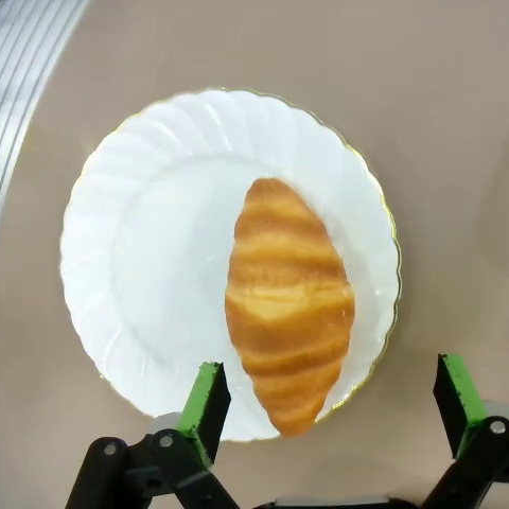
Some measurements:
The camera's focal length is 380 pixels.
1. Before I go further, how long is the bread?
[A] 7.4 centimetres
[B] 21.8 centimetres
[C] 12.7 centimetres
C
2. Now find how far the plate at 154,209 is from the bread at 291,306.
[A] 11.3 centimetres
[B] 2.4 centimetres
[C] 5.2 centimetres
A
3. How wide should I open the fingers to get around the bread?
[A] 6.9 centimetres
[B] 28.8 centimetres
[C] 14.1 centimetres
A
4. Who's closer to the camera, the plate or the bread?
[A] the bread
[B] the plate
A
